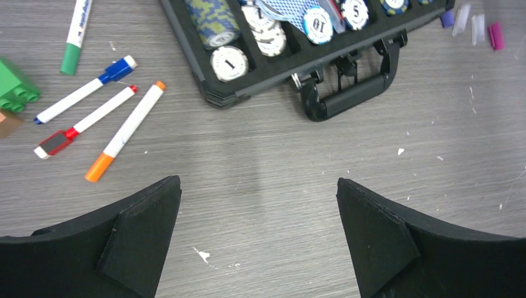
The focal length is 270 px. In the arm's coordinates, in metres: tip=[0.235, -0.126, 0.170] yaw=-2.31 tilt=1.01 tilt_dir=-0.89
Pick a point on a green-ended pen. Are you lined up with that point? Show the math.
Green-ended pen: pixel (74, 37)
Spot straight below the gripper: (227, 183)
Offset right in the picture ~ -0.160 m
Offset up in the picture ~ 0.145 m
Picture right, in the arm's axes = (cos(yaw), sin(yaw)) = (cos(-2.31), sin(-2.31)) = (-0.674, -0.739)
Picture up, in the arm's axes = (-sin(yaw), cos(yaw)) = (0.739, -0.674)
Move = offset right * picture right + offset up * picture up = -0.160 * (-0.674, -0.739) + 0.145 * (0.739, -0.674) = (0.215, 0.021) m
New position = tip + move = (0.235, -0.126) + (0.215, 0.021) = (0.450, -0.105) m
Length of the move = sqrt(0.215**2 + 0.021**2) = 0.216 m
Lined up (within 0.02 m)? 0.216 >= 0.02, so no
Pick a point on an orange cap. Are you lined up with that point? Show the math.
Orange cap: pixel (105, 159)
Spot straight below the gripper: (227, 183)
Offset right in the picture ~ -0.124 m
Offset up in the picture ~ 0.023 m
Picture right, in the arm's axes = (cos(yaw), sin(yaw)) = (cos(-2.31), sin(-2.31)) = (-0.674, -0.739)
Picture up, in the arm's axes = (-sin(yaw), cos(yaw)) = (0.739, -0.674)
Move = offset right * picture right + offset up * picture up = -0.124 * (-0.674, -0.739) + 0.023 * (0.739, -0.674) = (0.101, 0.076) m
New position = tip + move = (0.235, -0.126) + (0.101, 0.076) = (0.336, -0.050) m
Length of the move = sqrt(0.101**2 + 0.076**2) = 0.126 m
Lined up (within 0.02 m)? 0.126 >= 0.02, so no
